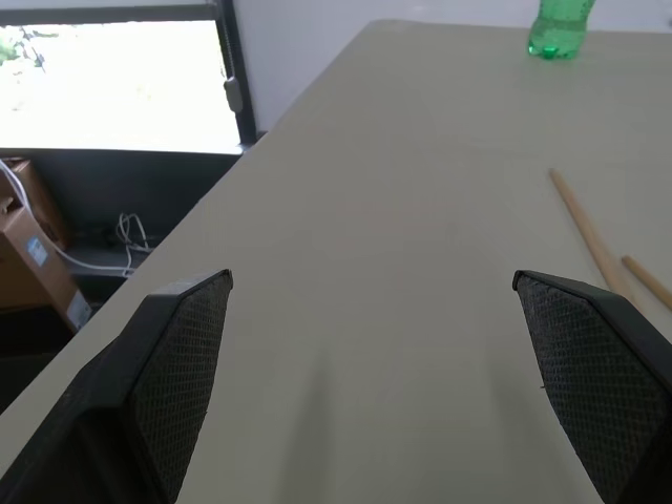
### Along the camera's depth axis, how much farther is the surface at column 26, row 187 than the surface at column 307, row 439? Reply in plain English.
Looks like 898 mm.

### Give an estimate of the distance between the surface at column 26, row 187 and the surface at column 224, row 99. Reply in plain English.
It's about 581 mm.

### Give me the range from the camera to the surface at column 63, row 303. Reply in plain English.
Looks like 1126 mm.

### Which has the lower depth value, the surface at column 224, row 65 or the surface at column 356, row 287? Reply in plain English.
The surface at column 356, row 287, I think.

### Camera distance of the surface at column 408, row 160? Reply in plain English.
304 mm.

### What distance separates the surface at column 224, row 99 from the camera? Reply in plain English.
Somewhere near 928 mm.

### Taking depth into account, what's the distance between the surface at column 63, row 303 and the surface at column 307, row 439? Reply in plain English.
Looks like 1233 mm.

